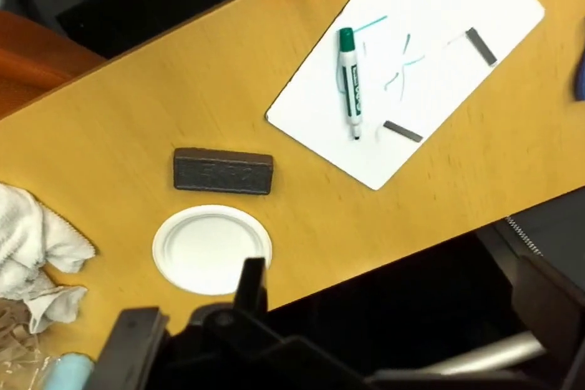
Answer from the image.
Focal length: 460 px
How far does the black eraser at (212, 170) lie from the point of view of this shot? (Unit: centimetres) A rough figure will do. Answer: 58 centimetres
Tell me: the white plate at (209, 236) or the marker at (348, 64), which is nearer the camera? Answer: the marker
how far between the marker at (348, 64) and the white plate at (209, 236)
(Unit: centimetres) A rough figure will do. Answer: 31 centimetres
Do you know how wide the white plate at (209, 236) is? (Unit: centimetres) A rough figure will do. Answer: 17 centimetres
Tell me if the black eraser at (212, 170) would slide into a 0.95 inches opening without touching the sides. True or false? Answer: false
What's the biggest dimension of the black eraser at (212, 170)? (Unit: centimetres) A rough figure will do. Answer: 12 centimetres
